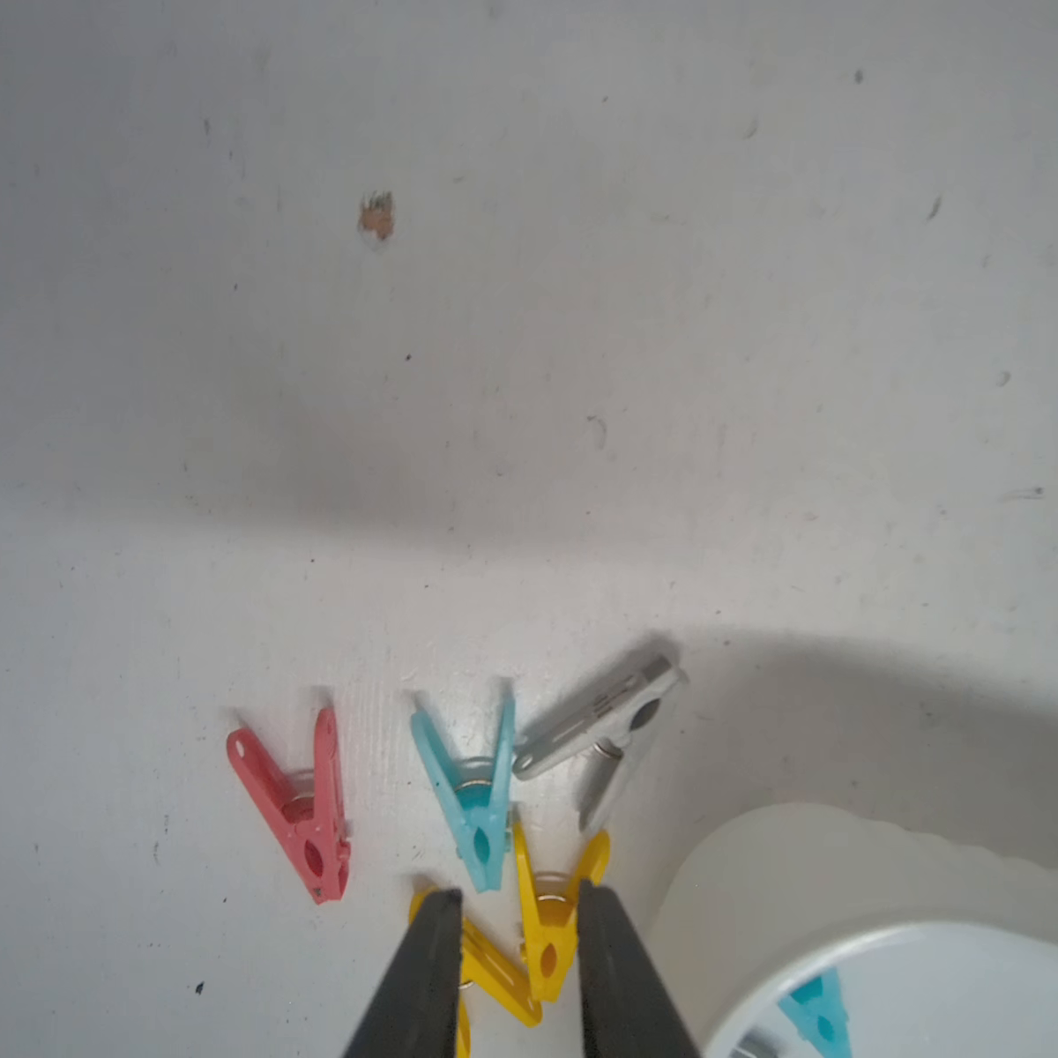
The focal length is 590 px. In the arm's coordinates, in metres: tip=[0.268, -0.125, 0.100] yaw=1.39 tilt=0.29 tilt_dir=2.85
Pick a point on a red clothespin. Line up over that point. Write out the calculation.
Red clothespin: pixel (294, 805)
Spot straight below the gripper: (466, 676)
Gap right in the image ≈ -0.054 m
Gap up in the image ≈ -0.037 m
Image right, in the arm's axes = (cos(yaw), sin(yaw)) = (cos(1.39), sin(1.39)) = (0.180, 0.984)
Image up, in the arm's axes = (-sin(yaw), cos(yaw)) = (-0.984, 0.180)
Move = gap right · image right + gap up · image up = -0.054 · (0.180, 0.984) + (-0.037) · (-0.984, 0.180) = (0.027, -0.060) m
Target = tip + move = (0.268, -0.125) + (0.027, -0.060) = (0.295, -0.185) m
Distance to move = √(0.027² + (-0.060)²) = 0.066 m
Already lined up (within 0.02 m)? 0.066 ≥ 0.02, so no
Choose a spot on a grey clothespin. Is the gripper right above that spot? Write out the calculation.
Grey clothespin: pixel (591, 723)
Spot straight below the gripper: (466, 676)
Gap right in the image ≈ 0.037 m
Gap up in the image ≈ -0.013 m
Image right, in the arm's axes = (cos(yaw), sin(yaw)) = (cos(1.39), sin(1.39)) = (0.180, 0.984)
Image up, in the arm's axes = (-sin(yaw), cos(yaw)) = (-0.984, 0.180)
Move = gap right · image right + gap up · image up = 0.037 · (0.180, 0.984) + (-0.013) · (-0.984, 0.180) = (0.019, 0.034) m
Target = tip + move = (0.268, -0.125) + (0.019, 0.034) = (0.287, -0.091) m
Distance to move = √(0.019² + 0.034²) = 0.039 m
Lined up (within 0.02 m)? 0.039 ≥ 0.02, so no
